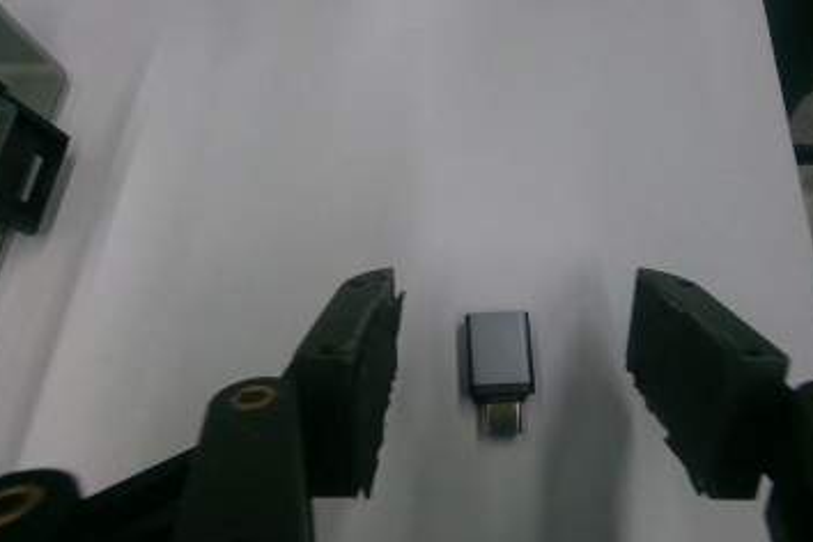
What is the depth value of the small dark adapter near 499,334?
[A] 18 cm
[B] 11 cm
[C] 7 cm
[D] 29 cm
B
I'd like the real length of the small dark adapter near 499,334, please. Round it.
3 cm
